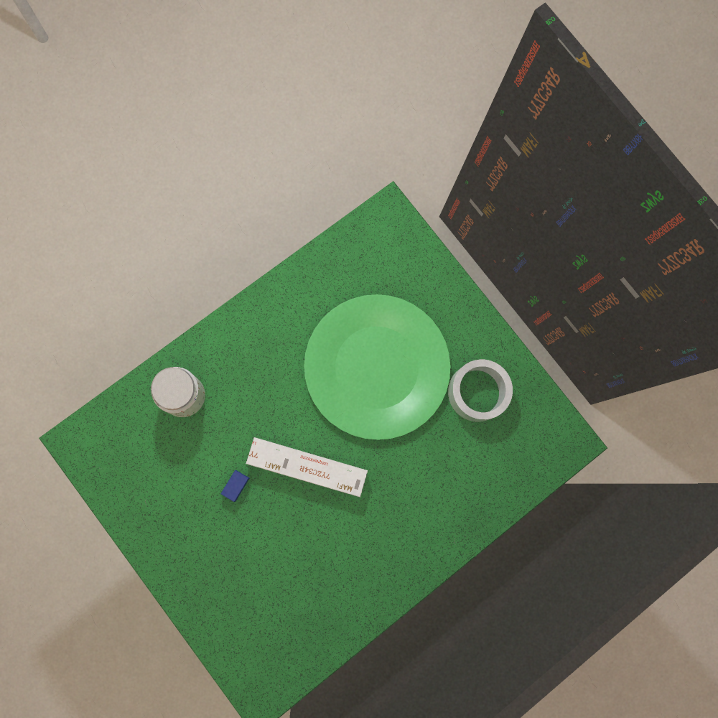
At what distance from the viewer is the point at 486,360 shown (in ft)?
4.35

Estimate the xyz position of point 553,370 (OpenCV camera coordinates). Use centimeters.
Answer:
(49.0, 3.0, 202.2)

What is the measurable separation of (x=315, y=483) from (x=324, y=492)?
0.04 metres

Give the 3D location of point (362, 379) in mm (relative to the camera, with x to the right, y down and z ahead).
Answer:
(7, 34, 1354)

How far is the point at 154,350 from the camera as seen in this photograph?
1976 millimetres

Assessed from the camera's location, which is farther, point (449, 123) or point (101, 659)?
point (449, 123)

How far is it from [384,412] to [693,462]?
1.04m

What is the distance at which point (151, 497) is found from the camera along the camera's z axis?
51.57 inches

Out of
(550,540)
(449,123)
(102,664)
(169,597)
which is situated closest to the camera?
(169,597)

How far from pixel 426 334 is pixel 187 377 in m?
0.40

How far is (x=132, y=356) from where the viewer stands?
1.97 metres

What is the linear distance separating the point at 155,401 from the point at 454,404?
18.93 inches

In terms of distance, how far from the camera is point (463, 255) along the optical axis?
205.6 centimetres

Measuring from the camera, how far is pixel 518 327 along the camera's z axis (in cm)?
203.5

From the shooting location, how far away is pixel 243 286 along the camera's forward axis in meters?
2.01

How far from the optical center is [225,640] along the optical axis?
1.28 m

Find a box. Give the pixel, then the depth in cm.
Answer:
(306, 467), 129.4 cm

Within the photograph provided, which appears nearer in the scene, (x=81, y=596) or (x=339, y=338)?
(x=339, y=338)
